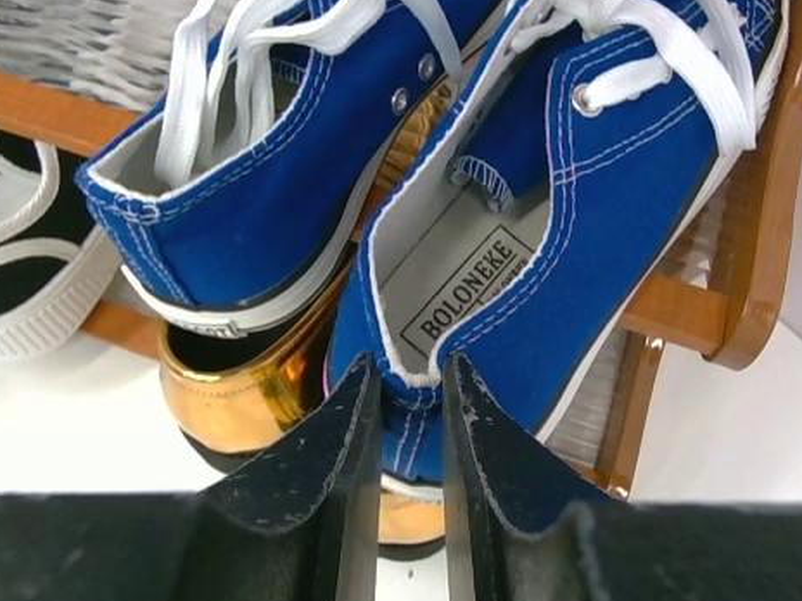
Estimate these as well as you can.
**Question:** When the blue sneaker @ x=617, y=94 is pulled away from the ribbed sole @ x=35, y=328, which side of the blue sneaker goes last, left or right?
**Answer:** left

**Question:** Starting from the centre of the picture, which direction leads away from the blue sneaker, right or left?
**Answer:** left

**Question:** Of the blue sneaker and the ribbed sole, is the blue sneaker the one that isn't nearer the camera?
**Answer:** no

**Question:** Would nudging the ribbed sole a little to the right in the camera's view make the gap between the ribbed sole and the gripper larger or smaller?
**Answer:** smaller

